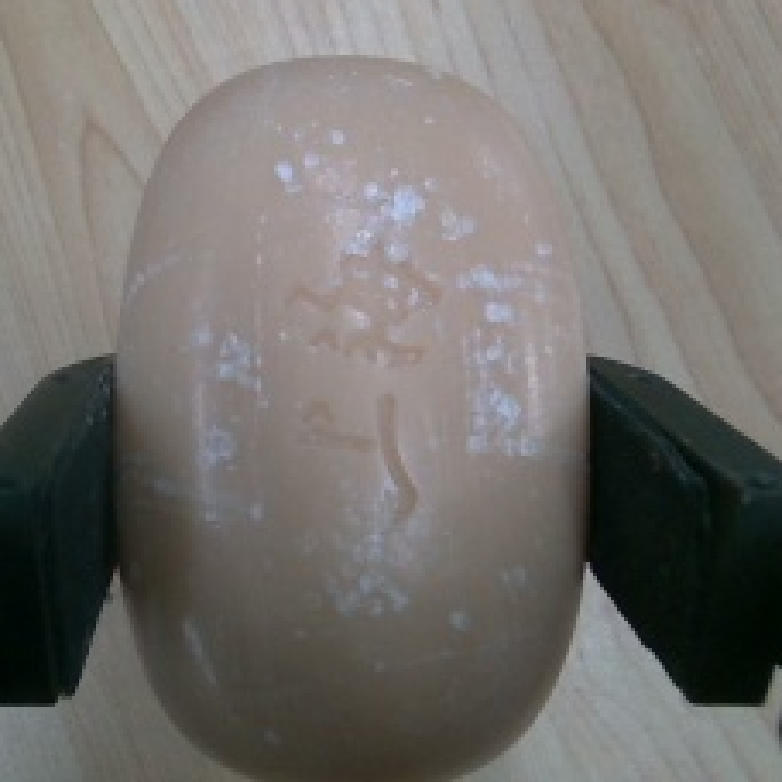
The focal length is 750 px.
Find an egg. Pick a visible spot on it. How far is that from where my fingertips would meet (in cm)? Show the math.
Where the fingertips would meet: pixel (345, 413), depth ≈ 11.2 cm
Egg: pixel (351, 430), depth ≈ 7.3 cm
Ahead = object depth - fingertip depth = 7.3 - 11.2 = -3.9 cm
Right of the fingertips ≈ -0.3 cm
Down from the fingertips ≈ -0.1 cm
Distance = sqrt(ahead^2 + right^2 + down^2) = sqrt((-3.9)^2 + (-0.3)^2 + (-0.1)^2) = 3.9 cm
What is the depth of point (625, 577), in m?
0.081
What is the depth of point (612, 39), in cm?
16.4
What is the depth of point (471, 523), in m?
0.074
